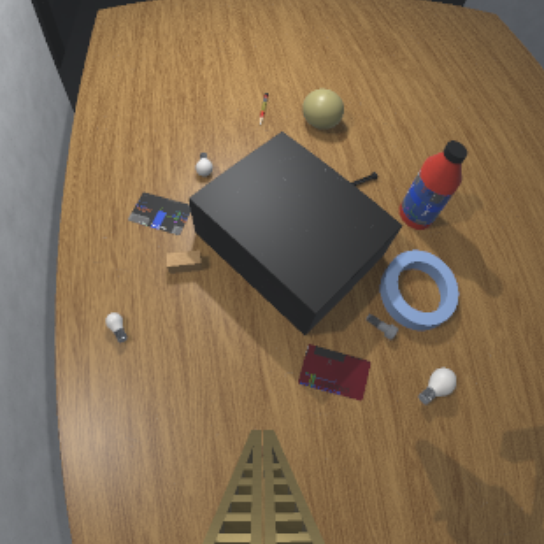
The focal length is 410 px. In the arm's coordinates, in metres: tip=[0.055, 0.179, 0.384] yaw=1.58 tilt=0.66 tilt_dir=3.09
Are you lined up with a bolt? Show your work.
Bolt: pixel (383, 327)
Where the gripper would land if it went straight down: (251, 447)
Error right in the image ~ 0.173 m
Error up in the image ~ 0.146 m
Image right, in the arm's axes = (cos(yaw), sin(yaw)) = (cos(1.58), sin(1.58)) = (-0.009, 1.000)
Image up, in the arm's axes = (-sin(yaw), cos(yaw)) = (-1.000, -0.009)
Move = error right * image right + error up * image up = 0.173 * (-0.009, 1.000) + 0.146 * (-1.000, -0.009) = (-0.148, 0.172) m
Goal = tip + move = (0.055, 0.179) + (-0.148, 0.172) = (-0.093, 0.351) m
Length of the move = sqrt((-0.148)**2 + 0.172**2) = 0.227 m
Lined up (within 0.02 m)? 0.227 >= 0.02, so no
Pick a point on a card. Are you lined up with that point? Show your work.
Card: pixel (334, 372)
Where the gripper would land if it went straight down: (251, 447)
Error right in the image ~ 0.106 m
Error up in the image ~ 0.091 m
Image right, in the arm's axes = (cos(yaw), sin(yaw)) = (cos(1.58), sin(1.58)) = (-0.009, 1.000)
Image up, in the arm's axes = (-sin(yaw), cos(yaw)) = (-1.000, -0.009)
Move = error right * image right + error up * image up = 0.106 * (-0.009, 1.000) + 0.091 * (-1.000, -0.009) = (-0.092, 0.105) m
Goal = tip + move = (0.055, 0.179) + (-0.092, 0.105) = (-0.037, 0.284) m
Length of the move = sqrt((-0.092)**2 + 0.105**2) = 0.140 m
Lined up (within 0.02 m)? 0.140 >= 0.02, so no
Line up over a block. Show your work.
Block: pixel (183, 262)
Where the gripper would land if it went straight down: (251, 447)
Error right in the image ~ -0.089 m
Error up in the image ~ 0.234 m
Image right, in the arm's axes = (cos(yaw), sin(yaw)) = (cos(1.58), sin(1.58)) = (-0.009, 1.000)
Image up, in the arm's axes = (-sin(yaw), cos(yaw)) = (-1.000, -0.009)
Move = error right * image right + error up * image up = -0.089 * (-0.009, 1.000) + 0.234 * (-1.000, -0.009) = (-0.233, -0.091) m
Goal = tip + move = (0.055, 0.179) + (-0.233, -0.091) = (-0.178, 0.088) m
Length of the move = sqrt((-0.233)**2 + (-0.091)**2) = 0.250 m
Lined up already (within 0.02 m)? 0.250 >= 0.02, so no
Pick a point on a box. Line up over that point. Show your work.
Box: pixel (292, 229)
Where the gripper would land if it went straight down: (251, 447)
Error right in the image ~ 0.048 m
Error up in the image ~ 0.248 m
Image right, in the arm's axes = (cos(yaw), sin(yaw)) = (cos(1.58), sin(1.58)) = (-0.009, 1.000)
Image up, in the arm's axes = (-sin(yaw), cos(yaw)) = (-1.000, -0.009)
Move = error right * image right + error up * image up = 0.048 * (-0.009, 1.000) + 0.248 * (-1.000, -0.009) = (-0.248, 0.046) m
Goal = tip + move = (0.055, 0.179) + (-0.248, 0.046) = (-0.193, 0.225) m
Length of the move = sqrt((-0.248)**2 + 0.046**2) = 0.252 m
Lined up already (within 0.02 m)? 0.252 >= 0.02, so no
